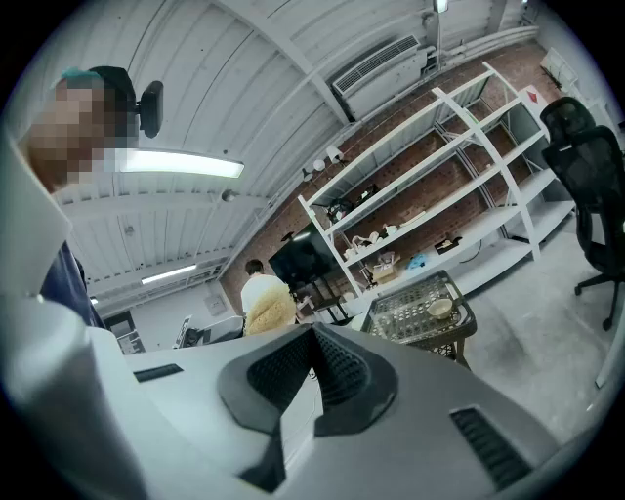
[request] Work out how far the spot at pixel (371, 259) is from the camera's viewpoint. Roughly is fine.
[reply] 1.9 meters
[request] How far away does the bowl sit from the point where this was shot? Roughly is fine.
[reply] 0.5 meters
[request] Tell me if the spot at pixel (206, 271) is beyond 8.8 meters from the camera. Yes or no?
[reply] no
